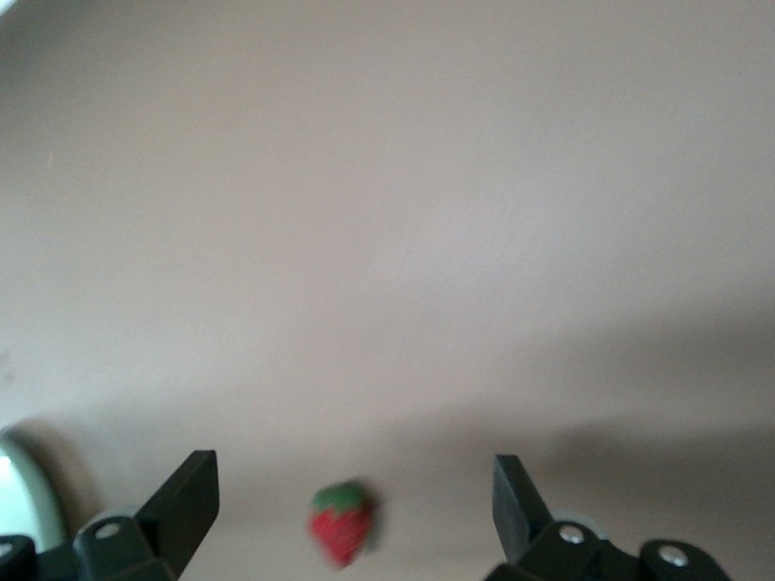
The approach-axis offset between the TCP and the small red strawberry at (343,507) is 66 mm.
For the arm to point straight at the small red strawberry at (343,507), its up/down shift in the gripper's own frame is 57 mm down.
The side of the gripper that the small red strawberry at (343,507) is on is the left.
